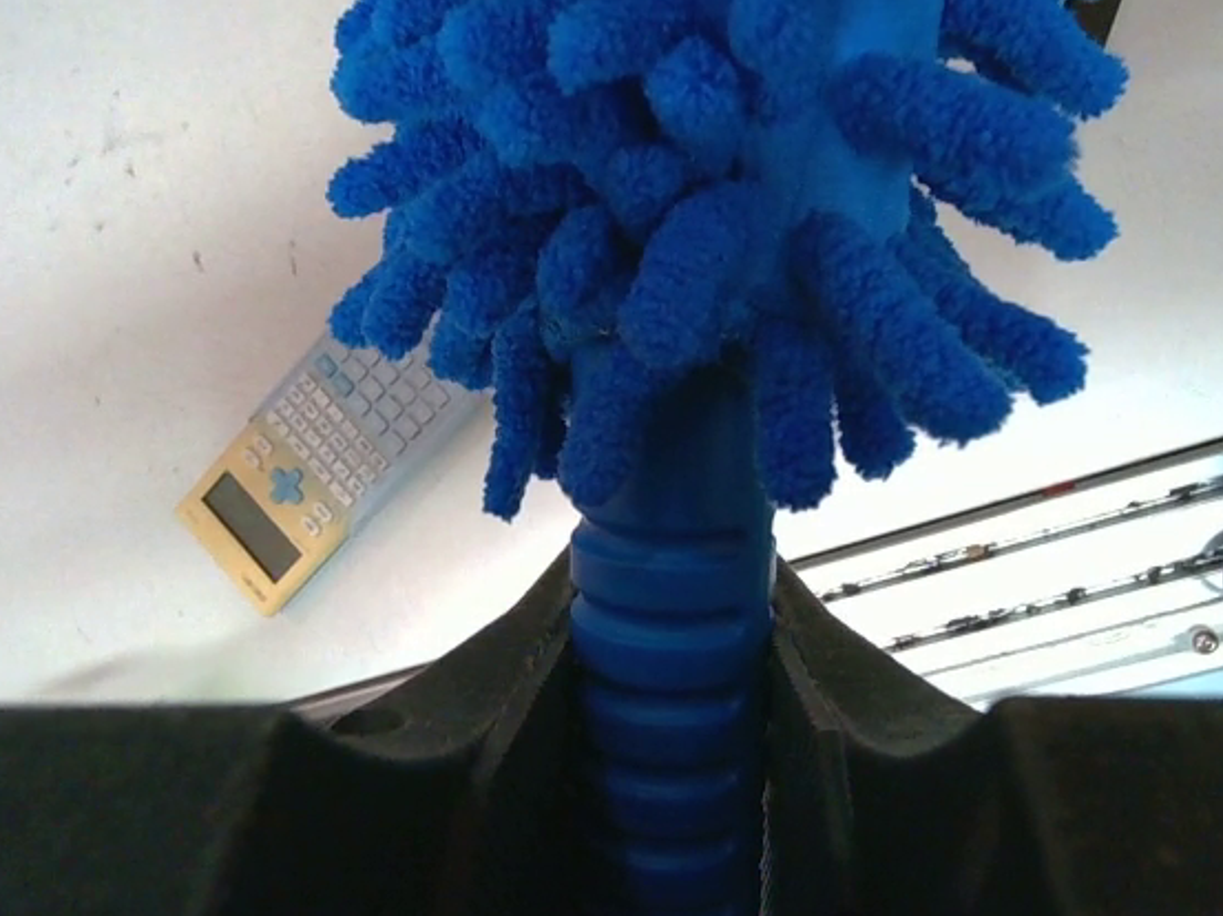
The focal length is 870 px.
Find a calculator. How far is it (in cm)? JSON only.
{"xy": [326, 467], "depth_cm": 42.7}
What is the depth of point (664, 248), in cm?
8.4
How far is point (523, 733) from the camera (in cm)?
7.2
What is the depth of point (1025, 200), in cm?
8.5
